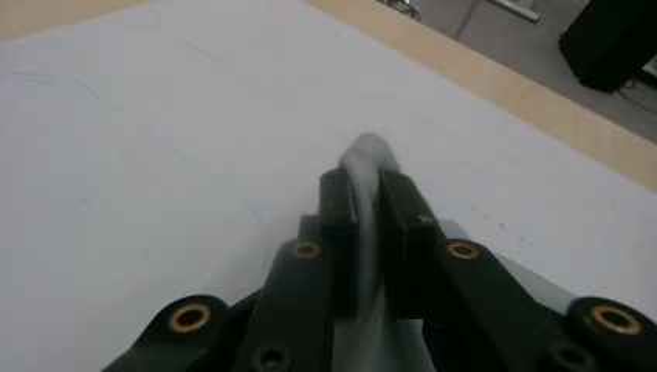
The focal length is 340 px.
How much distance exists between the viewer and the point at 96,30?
0.214m

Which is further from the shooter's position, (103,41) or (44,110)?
(103,41)

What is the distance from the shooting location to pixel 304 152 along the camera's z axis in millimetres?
187

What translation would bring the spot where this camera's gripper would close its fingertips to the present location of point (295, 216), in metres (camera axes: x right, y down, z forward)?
(-0.026, 0.006, 0.047)

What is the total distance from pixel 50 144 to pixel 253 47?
139 millimetres

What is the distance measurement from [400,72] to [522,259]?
0.527 ft

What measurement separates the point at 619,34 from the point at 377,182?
7.300 ft

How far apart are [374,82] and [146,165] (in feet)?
0.525

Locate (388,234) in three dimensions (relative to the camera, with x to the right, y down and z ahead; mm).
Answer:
(15, 12, 86)

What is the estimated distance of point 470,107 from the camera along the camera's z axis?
0.251m

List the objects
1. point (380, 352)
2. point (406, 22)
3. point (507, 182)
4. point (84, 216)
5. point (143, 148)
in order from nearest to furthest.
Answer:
1. point (380, 352)
2. point (84, 216)
3. point (143, 148)
4. point (507, 182)
5. point (406, 22)

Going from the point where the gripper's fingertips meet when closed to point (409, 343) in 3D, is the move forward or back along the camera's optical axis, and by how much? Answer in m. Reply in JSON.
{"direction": "back", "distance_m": 0.023}

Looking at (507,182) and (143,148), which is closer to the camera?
(143,148)

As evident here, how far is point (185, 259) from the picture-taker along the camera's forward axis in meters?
0.137

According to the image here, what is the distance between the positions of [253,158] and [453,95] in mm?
167

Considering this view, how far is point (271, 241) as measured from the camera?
150 millimetres

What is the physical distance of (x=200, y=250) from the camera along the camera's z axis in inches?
5.53

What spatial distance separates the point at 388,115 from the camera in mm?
223

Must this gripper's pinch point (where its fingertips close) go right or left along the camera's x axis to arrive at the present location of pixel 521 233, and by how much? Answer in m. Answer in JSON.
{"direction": "right", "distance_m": 0.096}

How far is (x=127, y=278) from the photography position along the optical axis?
0.128 metres

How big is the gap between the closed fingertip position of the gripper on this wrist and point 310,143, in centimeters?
8.8

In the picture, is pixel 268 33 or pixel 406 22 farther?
pixel 406 22

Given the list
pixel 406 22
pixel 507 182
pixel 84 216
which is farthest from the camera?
pixel 406 22

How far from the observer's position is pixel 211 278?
5.28 inches

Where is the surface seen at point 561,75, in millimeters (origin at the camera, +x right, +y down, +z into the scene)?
(1292, -625, 1858)

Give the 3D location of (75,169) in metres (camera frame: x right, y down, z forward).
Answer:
(-0.115, -0.008, 0.151)
